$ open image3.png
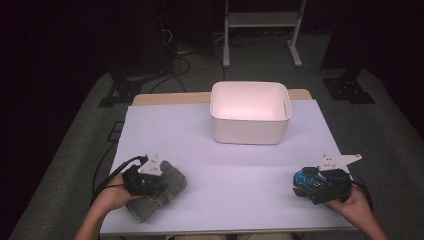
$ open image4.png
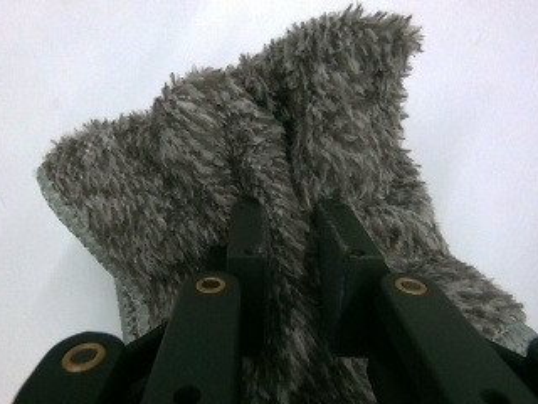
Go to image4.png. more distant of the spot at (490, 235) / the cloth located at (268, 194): The spot at (490, 235).
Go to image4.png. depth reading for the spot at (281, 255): 8.4 cm.
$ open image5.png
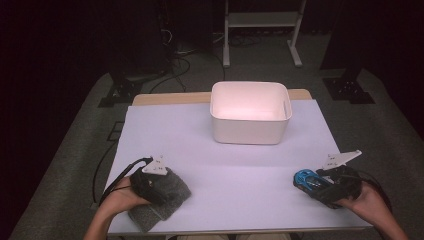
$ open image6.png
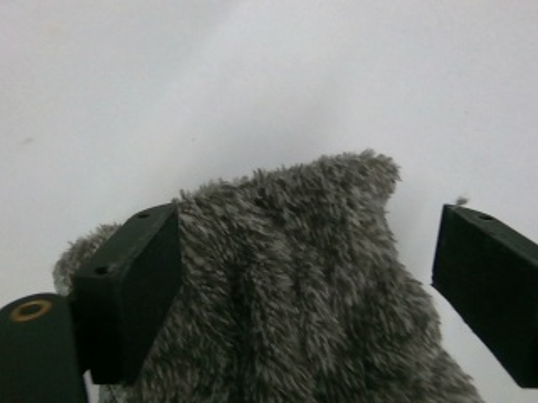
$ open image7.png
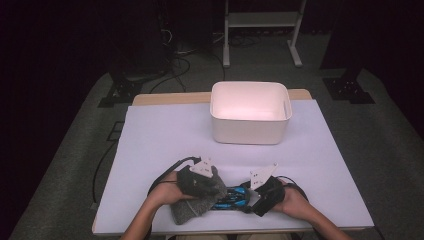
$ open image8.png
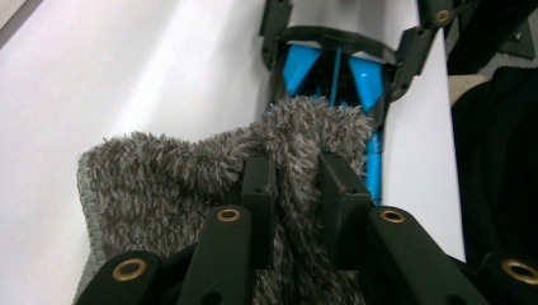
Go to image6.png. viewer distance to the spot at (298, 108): 18.3 cm.
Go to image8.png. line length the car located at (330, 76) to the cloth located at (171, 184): 10.4 cm.
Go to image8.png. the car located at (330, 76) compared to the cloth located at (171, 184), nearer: The cloth.
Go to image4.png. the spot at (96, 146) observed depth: 8.8 cm.
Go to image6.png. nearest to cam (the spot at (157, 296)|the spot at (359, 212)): The spot at (157, 296).
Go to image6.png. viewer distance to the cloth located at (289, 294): 11.6 cm.
